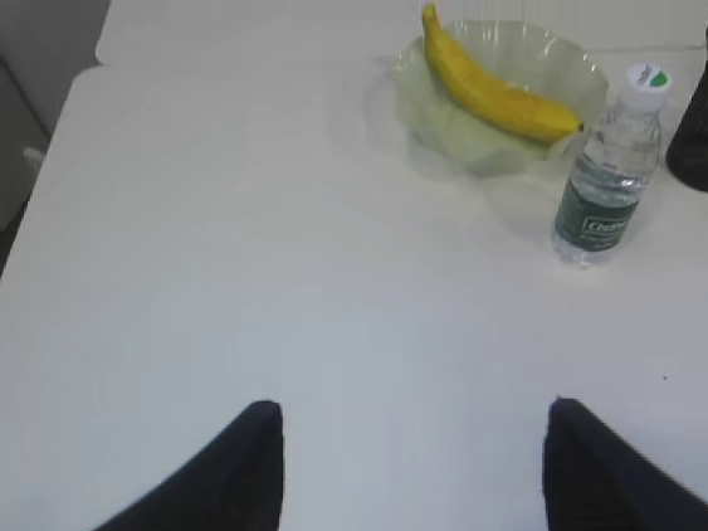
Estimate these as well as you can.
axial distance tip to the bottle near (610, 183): 0.366 m
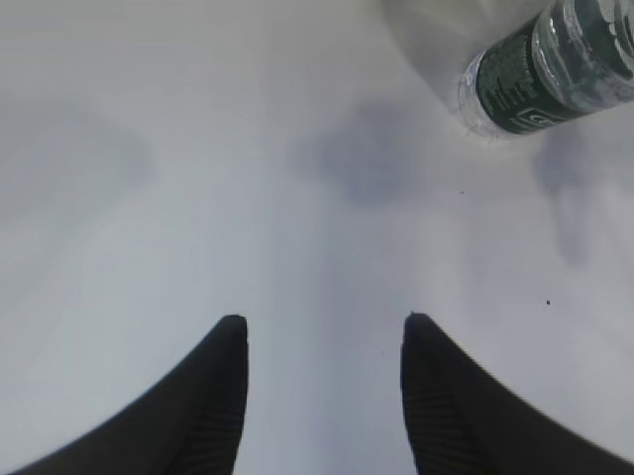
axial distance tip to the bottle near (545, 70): 0.146 m
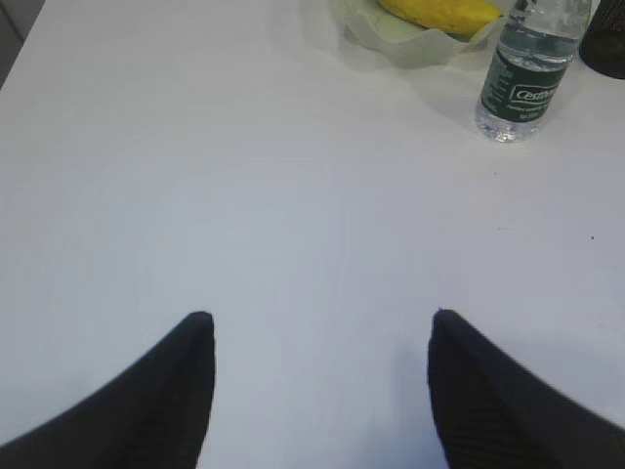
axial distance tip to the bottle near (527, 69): 0.308 m
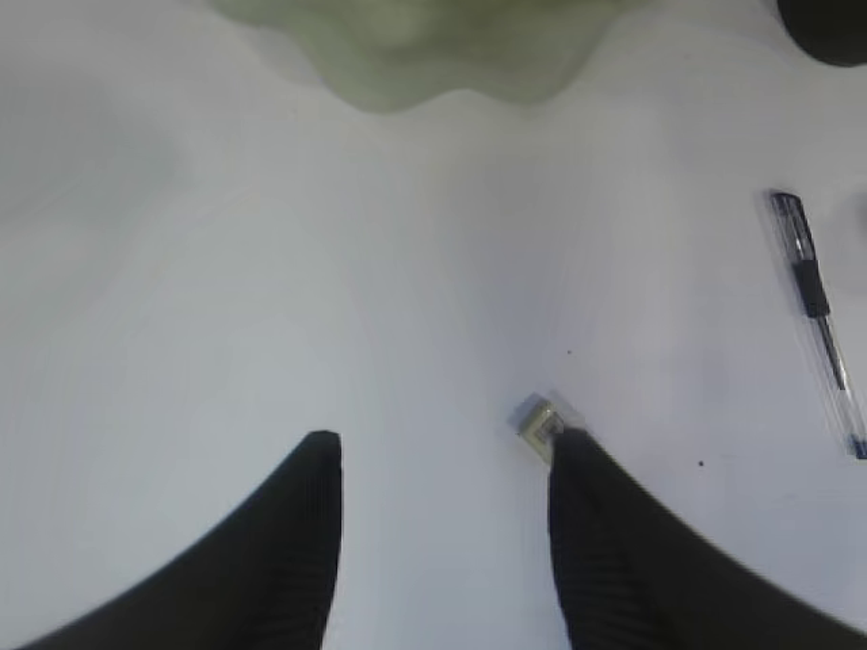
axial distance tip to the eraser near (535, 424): 0.186 m
